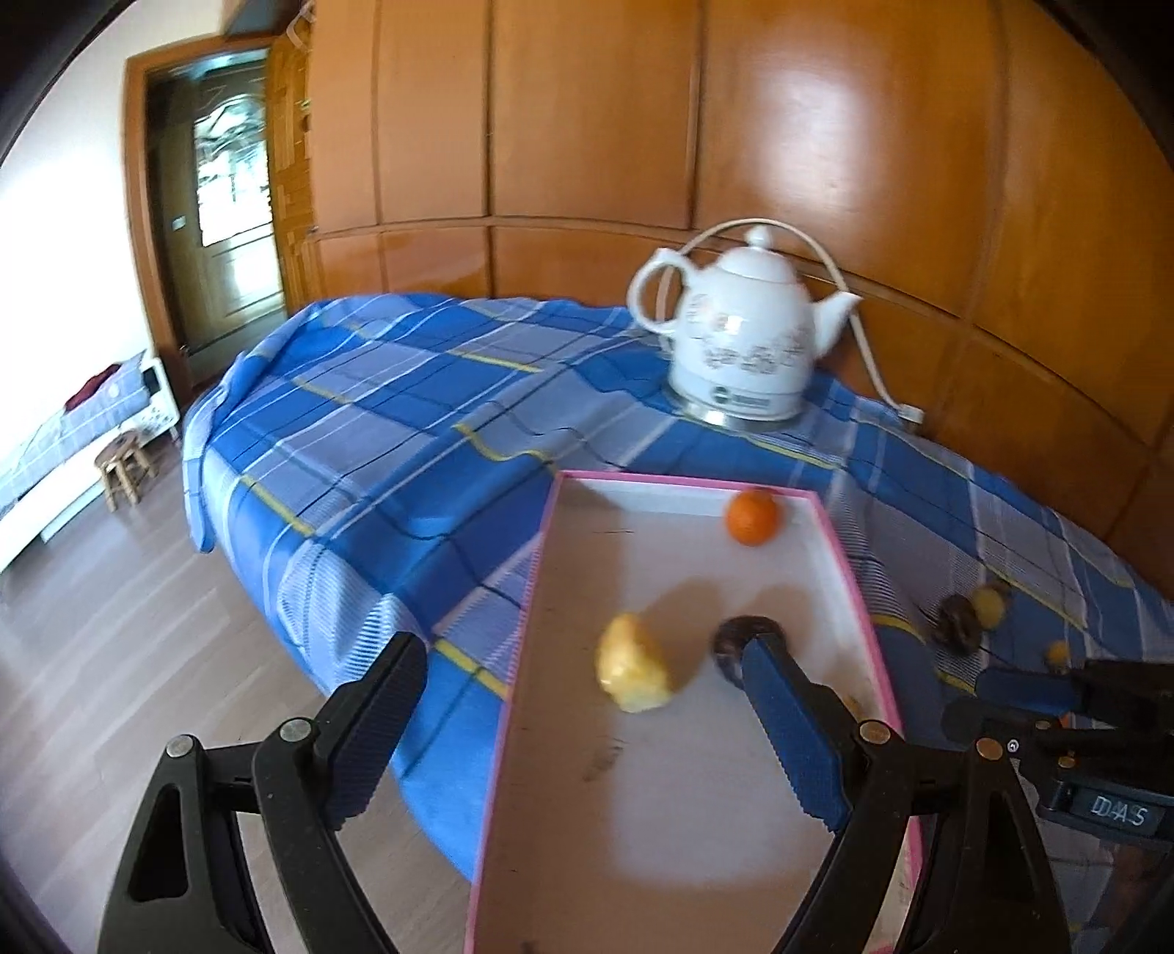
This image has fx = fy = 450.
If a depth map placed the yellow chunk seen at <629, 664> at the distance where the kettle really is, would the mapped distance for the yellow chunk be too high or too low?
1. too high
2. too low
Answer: 1. too high
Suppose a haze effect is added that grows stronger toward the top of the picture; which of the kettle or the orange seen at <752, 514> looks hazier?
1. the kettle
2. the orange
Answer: 1. the kettle
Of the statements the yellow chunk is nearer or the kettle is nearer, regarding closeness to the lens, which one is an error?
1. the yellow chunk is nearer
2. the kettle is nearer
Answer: 2. the kettle is nearer
